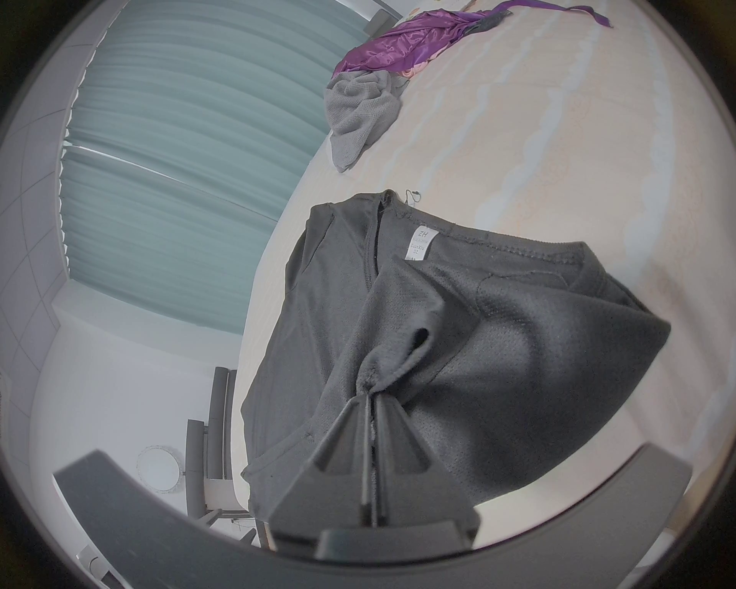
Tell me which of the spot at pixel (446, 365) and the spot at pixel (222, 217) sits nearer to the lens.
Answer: the spot at pixel (446, 365)
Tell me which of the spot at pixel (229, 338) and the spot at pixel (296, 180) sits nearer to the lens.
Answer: the spot at pixel (296, 180)
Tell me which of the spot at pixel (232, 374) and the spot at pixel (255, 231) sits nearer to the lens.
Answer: the spot at pixel (255, 231)
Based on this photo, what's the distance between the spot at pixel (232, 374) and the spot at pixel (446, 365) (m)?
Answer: approximately 2.56 meters
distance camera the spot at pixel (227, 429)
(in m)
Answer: approximately 1.46 meters
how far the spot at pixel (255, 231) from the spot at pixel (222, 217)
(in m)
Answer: approximately 0.31 meters
